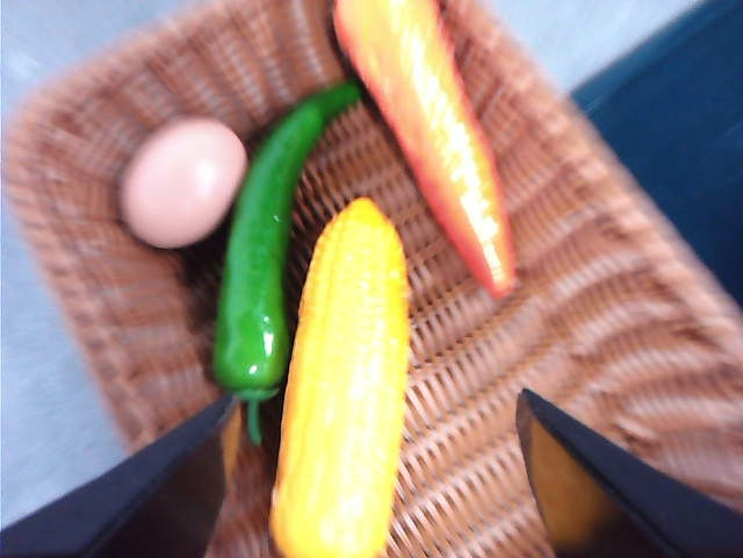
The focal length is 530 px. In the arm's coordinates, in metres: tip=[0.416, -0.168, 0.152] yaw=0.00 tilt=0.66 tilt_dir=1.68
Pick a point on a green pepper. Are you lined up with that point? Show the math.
Green pepper: pixel (261, 267)
Going straight down, the gripper lands at: (400, 418)
Error right in the picture ≈ -0.055 m
Error up in the picture ≈ 0.060 m
Picture right, in the arm's axes = (cos(yaw), sin(yaw)) = (cos(0.00), sin(0.00)) = (1.000, 0.000)
Picture up, in the arm's axes = (-sin(yaw), cos(yaw)) = (0.000, 1.000)
Move = error right × picture right + error up × picture up = -0.055 × (1.000, 0.000) + 0.060 × (0.000, 1.000) = (-0.055, 0.060) m
Target = tip + move = (0.416, -0.168) + (-0.055, 0.060) = (0.361, -0.108) m
Distance to move = √((-0.055)² + 0.060²) = 0.081 m
Lined up (within 0.02 m)? 0.081 ≥ 0.02, so no
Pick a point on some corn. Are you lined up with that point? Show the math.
Corn: pixel (343, 395)
Going straight down, the gripper lands at: (400, 418)
Error right in the picture ≈ -0.019 m
Error up in the picture ≈ 0.008 m
Picture right, in the arm's axes = (cos(yaw), sin(yaw)) = (cos(0.00), sin(0.00)) = (1.000, 0.000)
Picture up, in the arm's axes = (-sin(yaw), cos(yaw)) = (0.000, 1.000)
Move = error right × picture right + error up × picture up = -0.019 × (1.000, 0.000) + 0.008 × (0.000, 1.000) = (-0.019, 0.008) m
Target = tip + move = (0.416, -0.168) + (-0.019, 0.008) = (0.397, -0.160) m
Distance to move = √((-0.019)² + 0.008²) = 0.021 m
Lined up (within 0.02 m)? 0.021 ≥ 0.02, so no
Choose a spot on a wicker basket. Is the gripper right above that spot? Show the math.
Wicker basket: pixel (581, 302)
Going straight down, the gripper lands at: (400, 418)
Error right in the picture ≈ 0.074 m
Error up in the picture ≈ 0.046 m
Picture right, in the arm's axes = (cos(yaw), sin(yaw)) = (cos(0.00), sin(0.00)) = (1.000, 0.000)
Picture up, in the arm's axes = (-sin(yaw), cos(yaw)) = (0.000, 1.000)
Move = error right × picture right + error up × picture up = 0.074 × (1.000, 0.000) + 0.046 × (0.000, 1.000) = (0.074, 0.046) m
Target = tip + move = (0.416, -0.168) + (0.074, 0.046) = (0.490, -0.122) m
Distance to move = √(0.074² + 0.046²) = 0.087 m
Lined up (within 0.02 m)? 0.087 ≥ 0.02, so no
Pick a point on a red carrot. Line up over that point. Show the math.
Red carrot: pixel (430, 116)
Going straight down, the gripper lands at: (400, 418)
Error right in the picture ≈ 0.015 m
Error up in the picture ≈ 0.117 m
Picture right, in the arm's axes = (cos(yaw), sin(yaw)) = (cos(0.00), sin(0.00)) = (1.000, 0.000)
Picture up, in the arm's axes = (-sin(yaw), cos(yaw)) = (0.000, 1.000)
Move = error right × picture right + error up × picture up = 0.015 × (1.000, 0.000) + 0.117 × (0.000, 1.000) = (0.015, 0.117) m
Target = tip + move = (0.416, -0.168) + (0.015, 0.117) = (0.431, -0.051) m
Distance to move = √(0.015² + 0.117²) = 0.118 m
Already lined up (within 0.02 m)? 0.118 ≥ 0.02, so no
